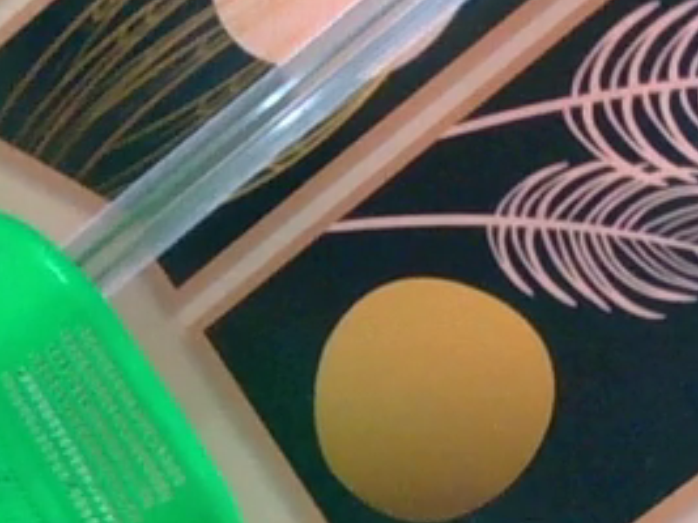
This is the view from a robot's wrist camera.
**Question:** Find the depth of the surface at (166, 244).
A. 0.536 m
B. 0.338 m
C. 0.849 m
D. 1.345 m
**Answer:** C.

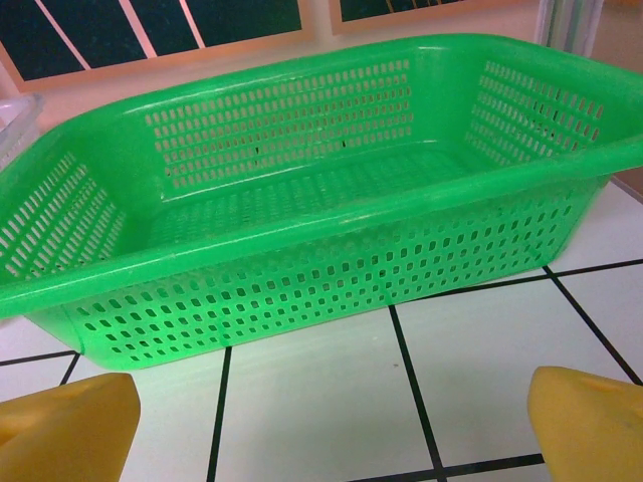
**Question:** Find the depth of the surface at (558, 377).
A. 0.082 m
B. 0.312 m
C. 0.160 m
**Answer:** A.

